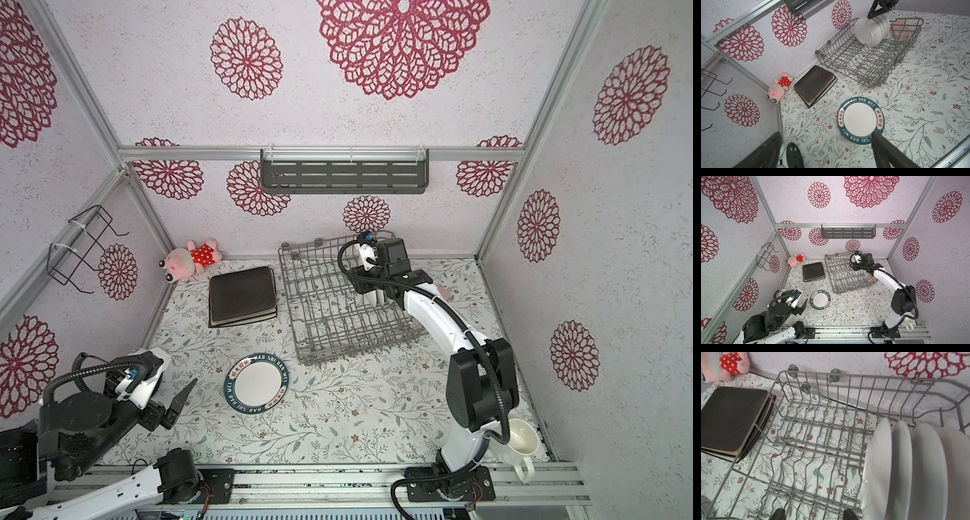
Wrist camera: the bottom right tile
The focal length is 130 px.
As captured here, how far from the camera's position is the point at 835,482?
313 millimetres

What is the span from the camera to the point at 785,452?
34.7cm

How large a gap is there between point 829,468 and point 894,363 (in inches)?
10.71

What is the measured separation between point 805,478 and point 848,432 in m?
0.159

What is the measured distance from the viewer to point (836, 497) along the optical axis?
29.7cm

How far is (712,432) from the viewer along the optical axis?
316 millimetres

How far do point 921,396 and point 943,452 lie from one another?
0.246 m

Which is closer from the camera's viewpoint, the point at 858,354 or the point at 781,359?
the point at 858,354

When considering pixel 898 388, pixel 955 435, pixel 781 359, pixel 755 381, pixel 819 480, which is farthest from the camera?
pixel 755 381

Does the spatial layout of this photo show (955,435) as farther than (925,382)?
No

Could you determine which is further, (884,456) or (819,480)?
(819,480)

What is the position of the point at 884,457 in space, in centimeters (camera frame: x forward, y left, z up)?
(15.6, -5.2, -2.3)

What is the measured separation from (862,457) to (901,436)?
0.176 meters

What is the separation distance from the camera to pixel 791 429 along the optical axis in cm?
37.8

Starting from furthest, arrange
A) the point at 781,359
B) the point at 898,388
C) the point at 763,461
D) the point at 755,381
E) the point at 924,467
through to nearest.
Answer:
the point at 755,381 > the point at 781,359 > the point at 898,388 > the point at 763,461 > the point at 924,467

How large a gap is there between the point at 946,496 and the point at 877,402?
29.5cm

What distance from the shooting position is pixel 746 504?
0.287m

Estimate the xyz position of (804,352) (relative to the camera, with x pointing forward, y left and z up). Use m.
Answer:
(0.399, 0.096, 0.234)

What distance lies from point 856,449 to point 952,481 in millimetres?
210

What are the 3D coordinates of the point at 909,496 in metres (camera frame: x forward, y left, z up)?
(0.142, -0.071, -0.055)

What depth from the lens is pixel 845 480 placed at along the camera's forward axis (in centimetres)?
31.2

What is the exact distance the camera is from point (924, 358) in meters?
0.308

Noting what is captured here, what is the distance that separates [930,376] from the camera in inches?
13.02
